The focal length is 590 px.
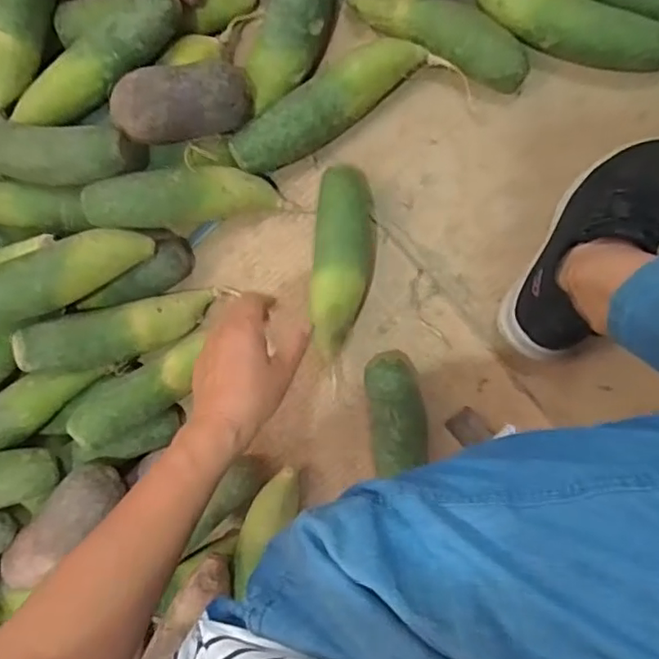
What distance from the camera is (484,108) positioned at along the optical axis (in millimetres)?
608

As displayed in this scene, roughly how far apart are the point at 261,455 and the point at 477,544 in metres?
0.426

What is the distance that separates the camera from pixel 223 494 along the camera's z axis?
62.7 cm

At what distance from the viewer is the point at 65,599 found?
0.305 m

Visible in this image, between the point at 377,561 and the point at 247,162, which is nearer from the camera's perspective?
the point at 377,561

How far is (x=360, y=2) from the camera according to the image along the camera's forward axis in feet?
1.961

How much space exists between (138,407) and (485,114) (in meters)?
0.466

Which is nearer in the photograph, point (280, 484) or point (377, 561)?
point (377, 561)

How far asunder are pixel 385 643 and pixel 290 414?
1.329 feet

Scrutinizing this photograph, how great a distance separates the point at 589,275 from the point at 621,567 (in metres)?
0.306

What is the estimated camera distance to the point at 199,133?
1.908 ft

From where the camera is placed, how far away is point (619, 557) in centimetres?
23.8

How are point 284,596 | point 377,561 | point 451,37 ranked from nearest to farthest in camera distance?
1. point 377,561
2. point 284,596
3. point 451,37

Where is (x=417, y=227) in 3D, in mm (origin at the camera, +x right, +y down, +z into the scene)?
(93, -108, 625)

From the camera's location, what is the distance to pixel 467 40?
572 mm

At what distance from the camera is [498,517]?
27.1cm

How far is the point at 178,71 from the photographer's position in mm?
552

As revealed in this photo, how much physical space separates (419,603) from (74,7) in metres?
0.633

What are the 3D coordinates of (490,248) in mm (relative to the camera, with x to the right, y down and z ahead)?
(167, -84, 613)

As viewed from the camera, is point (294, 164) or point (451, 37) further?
point (294, 164)

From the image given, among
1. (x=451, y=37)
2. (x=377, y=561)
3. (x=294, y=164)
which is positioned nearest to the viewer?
(x=377, y=561)

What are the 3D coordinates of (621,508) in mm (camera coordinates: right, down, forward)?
(123, 75, 249)

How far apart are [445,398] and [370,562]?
1.222 ft
